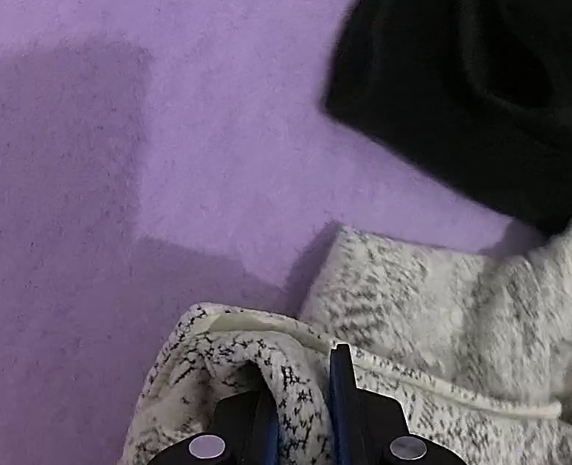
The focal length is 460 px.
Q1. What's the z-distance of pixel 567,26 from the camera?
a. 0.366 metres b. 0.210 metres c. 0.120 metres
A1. b

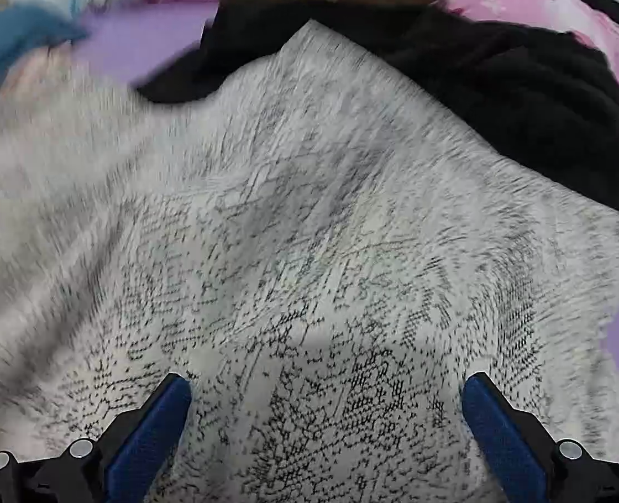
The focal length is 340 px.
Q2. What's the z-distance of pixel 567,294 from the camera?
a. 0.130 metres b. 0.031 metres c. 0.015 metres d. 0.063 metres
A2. a

